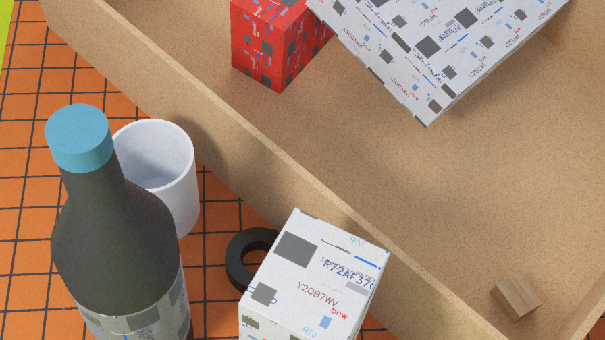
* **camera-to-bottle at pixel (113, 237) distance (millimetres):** 394
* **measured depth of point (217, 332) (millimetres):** 599
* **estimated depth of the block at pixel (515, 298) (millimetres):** 609
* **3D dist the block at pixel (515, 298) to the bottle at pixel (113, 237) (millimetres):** 368
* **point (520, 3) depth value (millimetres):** 694
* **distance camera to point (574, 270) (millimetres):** 651
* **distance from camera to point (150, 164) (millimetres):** 650
